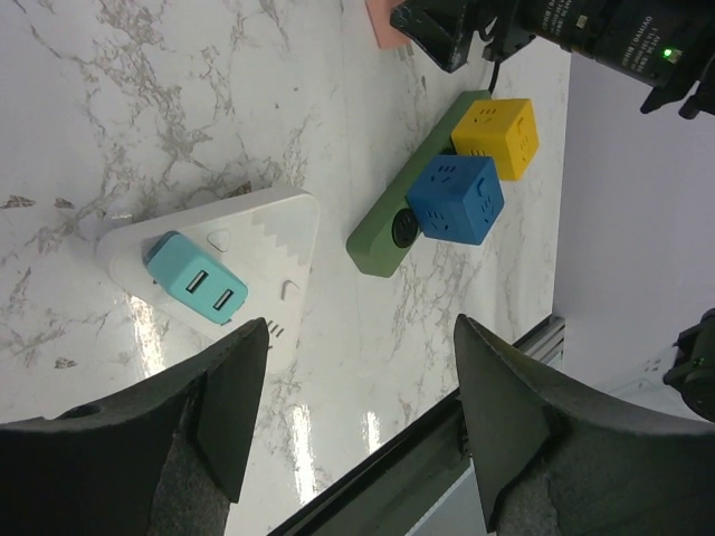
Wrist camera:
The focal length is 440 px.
Question: Which side of the green socket block at 383,239, right or left from the camera's view, can a gripper come in from sideways with no risk of bumping the plug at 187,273?
Answer: Right

Question: Between the claim that the plug is further left than the green socket block at 383,239 and the claim that the green socket block at 383,239 is further left than the plug, which is mistaken, the second claim or the first claim?
Answer: The second claim

Question: If a depth map placed the plug at the distance where the blue cube at 455,200 really is, would the mapped distance for the plug be too low or too high?
Answer: Too high

Question: If a fog effect that thickens with distance were added to this image, which of the plug or the blue cube at 455,200 would look more washed out?
Answer: The blue cube

